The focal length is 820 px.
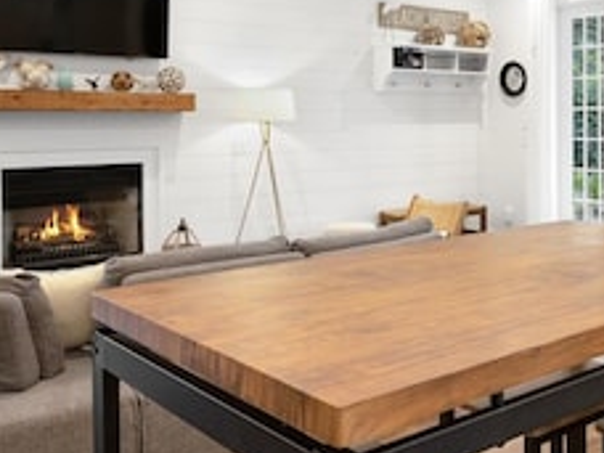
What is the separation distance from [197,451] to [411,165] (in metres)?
4.34

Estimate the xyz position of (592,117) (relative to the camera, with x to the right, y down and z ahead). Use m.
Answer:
(2.45, -0.90, 6.58)

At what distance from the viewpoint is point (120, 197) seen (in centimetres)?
604

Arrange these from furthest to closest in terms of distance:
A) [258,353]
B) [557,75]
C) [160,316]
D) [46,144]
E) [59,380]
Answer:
1. [557,75]
2. [46,144]
3. [59,380]
4. [160,316]
5. [258,353]

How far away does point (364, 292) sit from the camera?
53.7 inches

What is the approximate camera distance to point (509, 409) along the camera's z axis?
1048 mm

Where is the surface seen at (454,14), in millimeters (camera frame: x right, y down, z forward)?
(1374, -1928, 7192)

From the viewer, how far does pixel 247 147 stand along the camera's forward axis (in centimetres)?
644

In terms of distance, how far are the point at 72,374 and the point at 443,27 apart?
4.93 m

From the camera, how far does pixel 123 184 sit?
602 centimetres

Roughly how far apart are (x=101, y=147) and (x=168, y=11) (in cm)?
105

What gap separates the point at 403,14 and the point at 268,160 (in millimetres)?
1740

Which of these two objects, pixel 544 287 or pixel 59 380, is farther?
pixel 59 380

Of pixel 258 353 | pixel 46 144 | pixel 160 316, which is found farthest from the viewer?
pixel 46 144

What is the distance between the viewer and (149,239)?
19.9 feet

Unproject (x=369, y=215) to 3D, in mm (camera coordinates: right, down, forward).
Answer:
(591, -99, 7022)

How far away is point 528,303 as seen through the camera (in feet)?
4.06

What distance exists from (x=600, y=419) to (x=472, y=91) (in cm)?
595

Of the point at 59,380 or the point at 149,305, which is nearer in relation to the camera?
the point at 149,305

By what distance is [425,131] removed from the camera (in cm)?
722

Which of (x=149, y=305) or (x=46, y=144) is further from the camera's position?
(x=46, y=144)

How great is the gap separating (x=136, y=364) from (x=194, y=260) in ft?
6.29

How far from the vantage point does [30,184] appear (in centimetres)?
569
